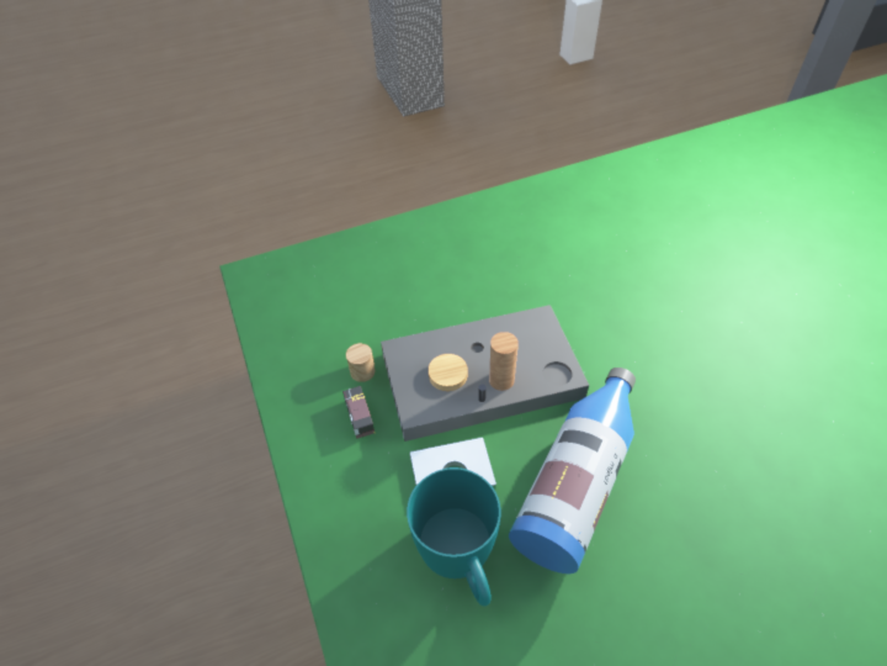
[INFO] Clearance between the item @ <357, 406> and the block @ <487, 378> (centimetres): 2.9
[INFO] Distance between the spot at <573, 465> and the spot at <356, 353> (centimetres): 27.6
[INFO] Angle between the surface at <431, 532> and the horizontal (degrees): 1
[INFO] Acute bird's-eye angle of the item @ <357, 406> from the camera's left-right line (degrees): 71
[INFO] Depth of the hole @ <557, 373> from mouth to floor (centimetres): 0.6
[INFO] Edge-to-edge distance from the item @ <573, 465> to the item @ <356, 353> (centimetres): 22.5
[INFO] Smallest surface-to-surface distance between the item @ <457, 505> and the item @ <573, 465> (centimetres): 1.2
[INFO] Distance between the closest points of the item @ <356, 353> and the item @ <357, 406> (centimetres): 1.9
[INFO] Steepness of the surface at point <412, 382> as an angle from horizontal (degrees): 0
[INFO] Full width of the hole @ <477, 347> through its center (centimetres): 1.5
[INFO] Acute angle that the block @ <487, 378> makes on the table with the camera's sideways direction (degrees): 14
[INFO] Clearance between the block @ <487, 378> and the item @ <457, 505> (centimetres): 8.4
